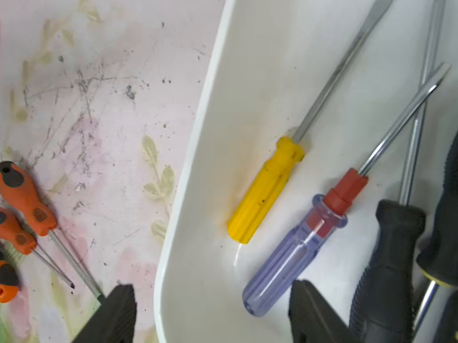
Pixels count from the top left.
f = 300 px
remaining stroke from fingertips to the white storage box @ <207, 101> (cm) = 7.2
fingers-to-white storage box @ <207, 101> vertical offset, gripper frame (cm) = 3.5 up
